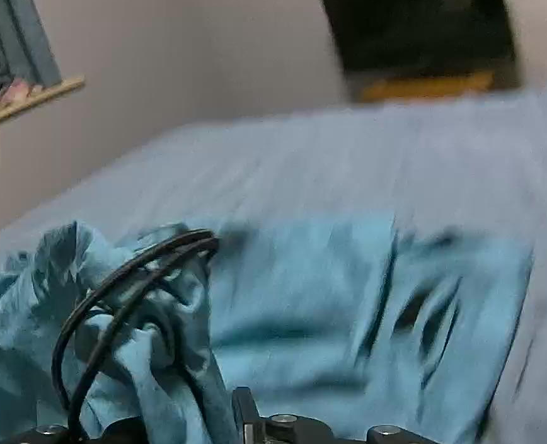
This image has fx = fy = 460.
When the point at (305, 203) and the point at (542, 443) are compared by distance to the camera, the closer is the point at (542, 443).
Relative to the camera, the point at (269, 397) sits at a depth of thirty-six centimetres.
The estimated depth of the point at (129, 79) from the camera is two hundred forty-two centimetres.
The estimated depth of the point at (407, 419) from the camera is twenty-nine centimetres.
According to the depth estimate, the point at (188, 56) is two hundred sixty-two centimetres from the camera.
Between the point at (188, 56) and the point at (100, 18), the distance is fifty-seven centimetres.
